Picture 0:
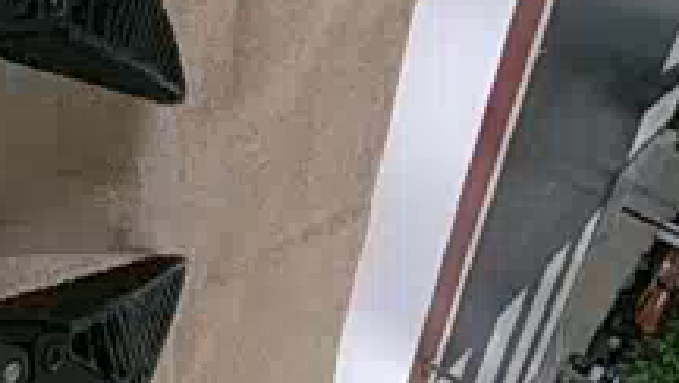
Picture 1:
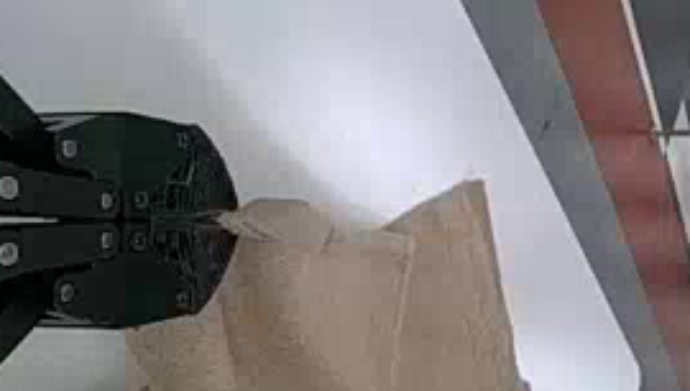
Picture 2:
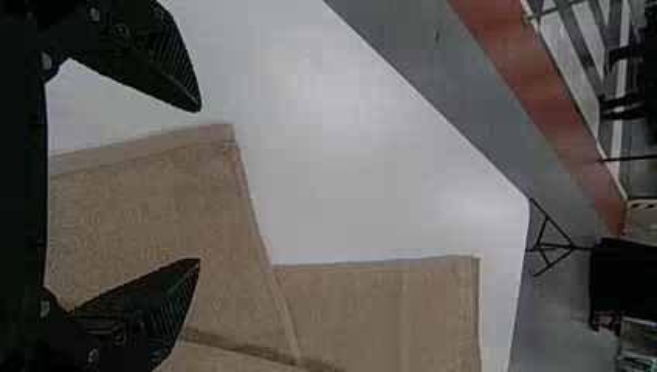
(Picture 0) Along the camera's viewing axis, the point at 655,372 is 1003 cm out.
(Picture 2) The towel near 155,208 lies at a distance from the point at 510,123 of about 290 cm.
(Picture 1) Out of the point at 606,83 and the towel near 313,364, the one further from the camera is the point at 606,83.
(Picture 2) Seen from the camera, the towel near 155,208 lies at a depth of 27 cm.
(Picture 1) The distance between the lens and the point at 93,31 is 31 cm.
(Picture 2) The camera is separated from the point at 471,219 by 61 cm.
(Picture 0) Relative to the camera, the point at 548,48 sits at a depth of 320 cm.
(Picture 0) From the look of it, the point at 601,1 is 361 cm from the camera.
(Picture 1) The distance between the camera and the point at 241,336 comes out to 37 cm.
